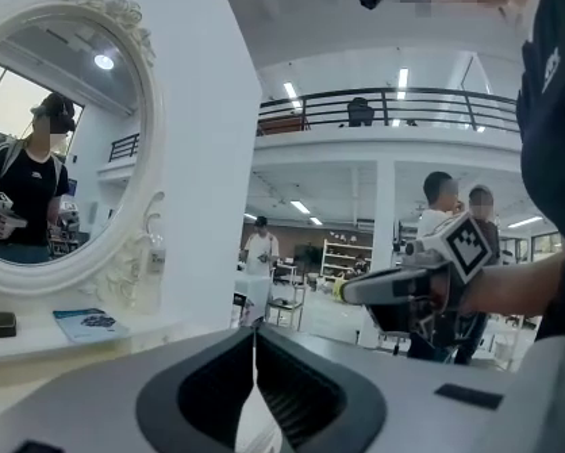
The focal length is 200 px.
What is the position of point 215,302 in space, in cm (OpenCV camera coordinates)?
(-30.2, 35.2, 87.3)

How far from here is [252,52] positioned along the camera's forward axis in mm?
3356

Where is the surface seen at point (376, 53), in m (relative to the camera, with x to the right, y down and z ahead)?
(2.062, -3.559, 3.399)

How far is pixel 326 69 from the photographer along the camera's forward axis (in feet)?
12.492

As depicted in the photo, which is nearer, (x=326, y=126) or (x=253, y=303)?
(x=253, y=303)

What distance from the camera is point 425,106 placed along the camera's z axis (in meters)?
3.002

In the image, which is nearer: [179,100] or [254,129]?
[179,100]

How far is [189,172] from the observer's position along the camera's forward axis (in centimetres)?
66.8

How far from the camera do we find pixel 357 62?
142.47 inches

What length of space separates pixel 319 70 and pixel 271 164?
269.3 cm

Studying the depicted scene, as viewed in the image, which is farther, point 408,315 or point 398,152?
point 398,152

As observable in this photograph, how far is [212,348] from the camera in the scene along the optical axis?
0.075 m

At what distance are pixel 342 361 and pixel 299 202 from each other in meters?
4.536

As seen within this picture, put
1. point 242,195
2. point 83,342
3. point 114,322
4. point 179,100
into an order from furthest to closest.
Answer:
point 242,195 → point 179,100 → point 114,322 → point 83,342

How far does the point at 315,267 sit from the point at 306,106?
349.1 centimetres

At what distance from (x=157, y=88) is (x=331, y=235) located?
15.710 ft

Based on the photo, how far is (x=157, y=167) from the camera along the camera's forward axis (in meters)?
0.478

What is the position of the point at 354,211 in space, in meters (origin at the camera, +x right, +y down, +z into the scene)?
(1.688, -0.345, 4.719)

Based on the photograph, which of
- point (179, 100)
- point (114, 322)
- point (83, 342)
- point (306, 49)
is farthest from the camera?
point (306, 49)

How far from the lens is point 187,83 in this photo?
22.83 inches

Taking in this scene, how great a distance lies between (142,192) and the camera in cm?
44.0

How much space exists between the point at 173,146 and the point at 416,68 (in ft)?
17.991

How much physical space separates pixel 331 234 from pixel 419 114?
309.5 centimetres
